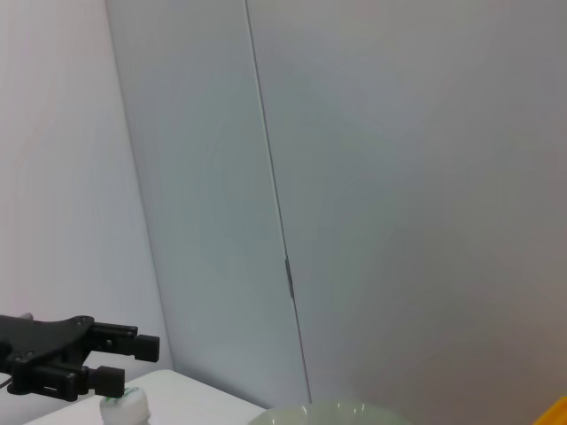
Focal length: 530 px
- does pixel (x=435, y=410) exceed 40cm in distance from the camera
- Yes.
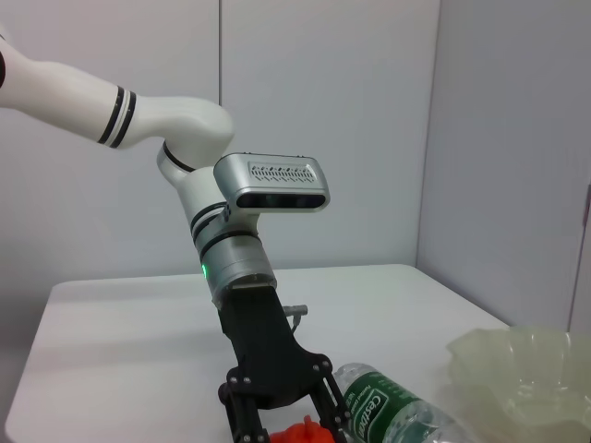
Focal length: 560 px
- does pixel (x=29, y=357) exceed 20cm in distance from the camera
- Yes.
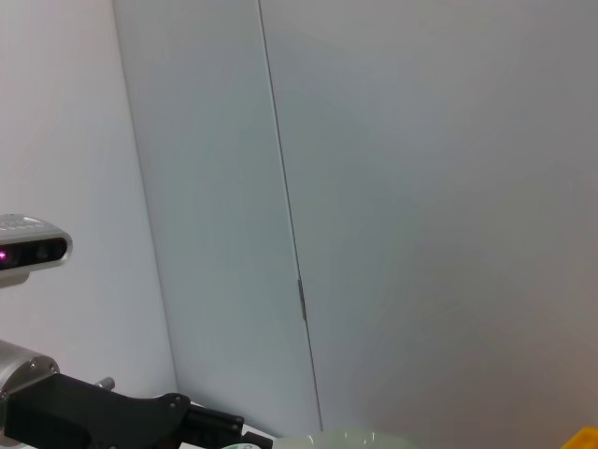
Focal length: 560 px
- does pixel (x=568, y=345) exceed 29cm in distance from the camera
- Yes.
